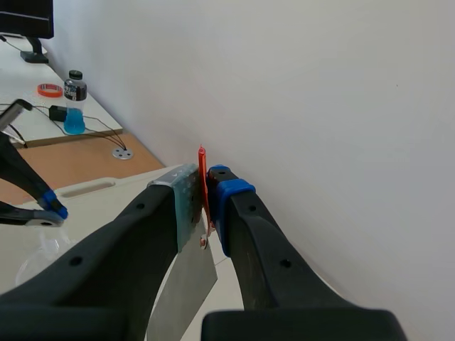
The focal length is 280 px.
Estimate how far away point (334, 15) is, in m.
0.54
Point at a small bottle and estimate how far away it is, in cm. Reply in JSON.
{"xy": [75, 85], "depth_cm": 91.2}
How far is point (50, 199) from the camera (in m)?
0.25
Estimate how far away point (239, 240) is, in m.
0.09
